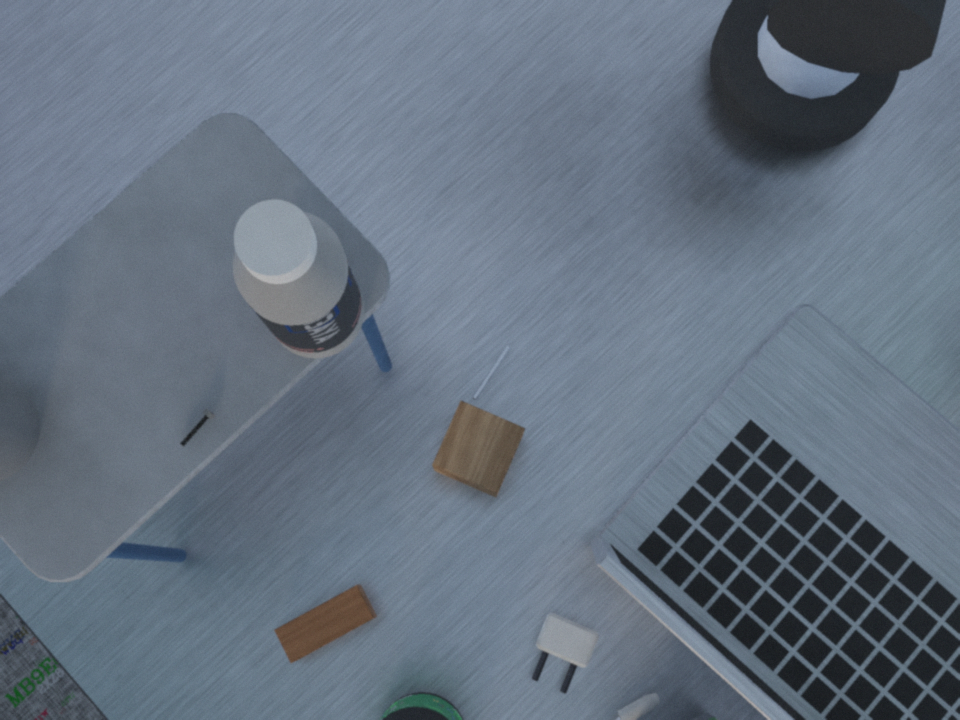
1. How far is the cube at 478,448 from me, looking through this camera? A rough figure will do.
30 inches
